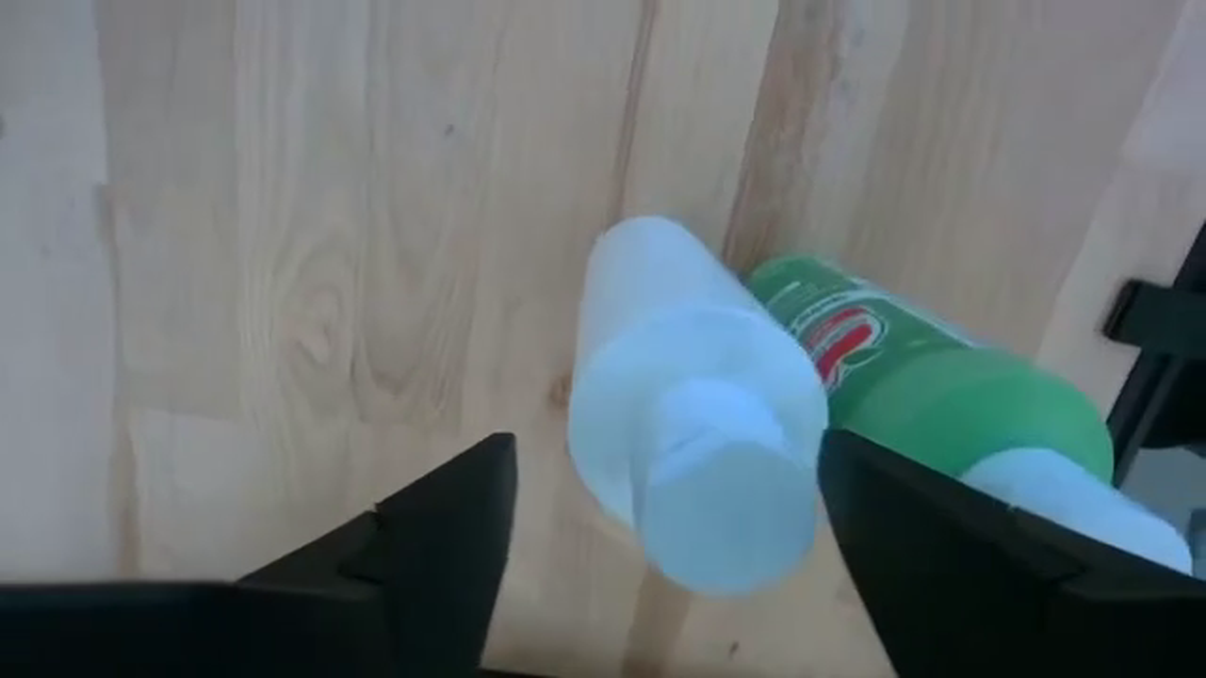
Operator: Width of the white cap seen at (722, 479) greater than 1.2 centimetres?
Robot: yes
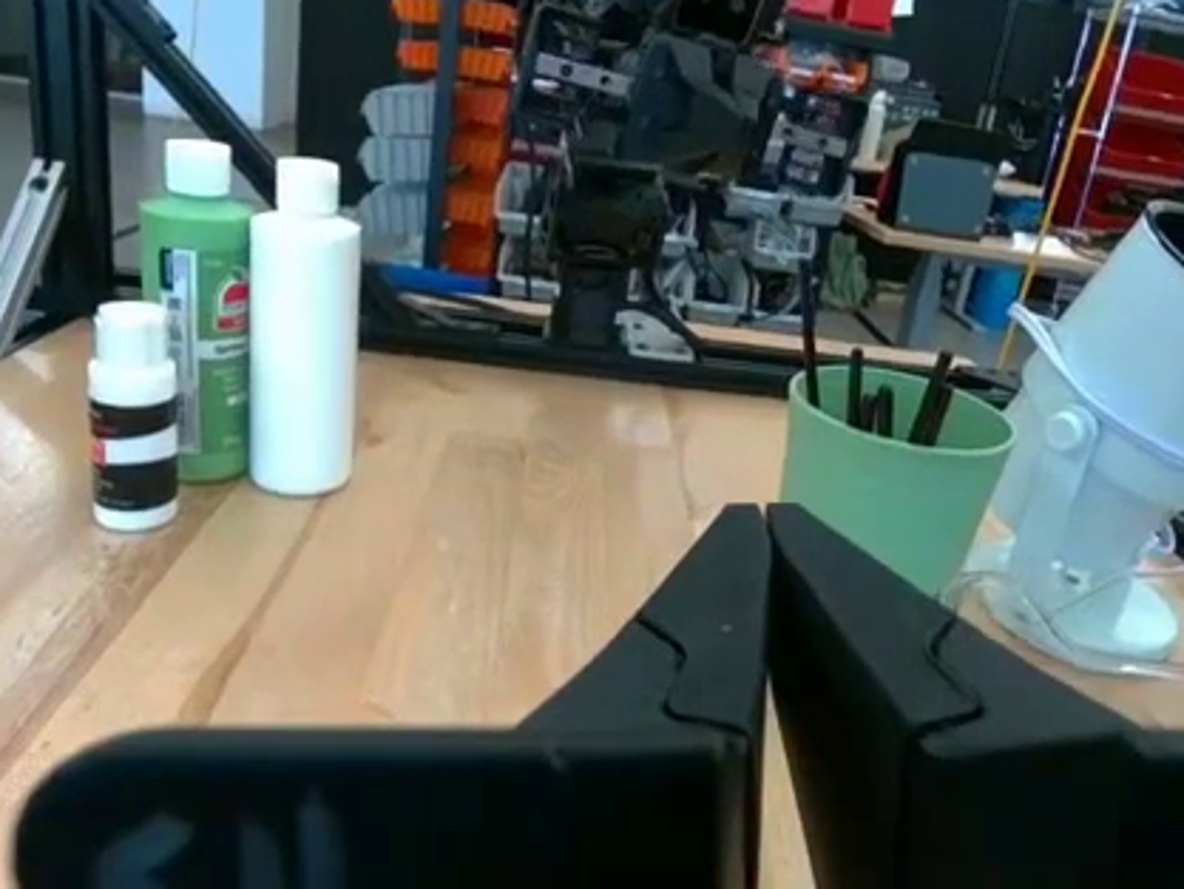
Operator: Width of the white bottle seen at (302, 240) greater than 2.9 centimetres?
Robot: yes
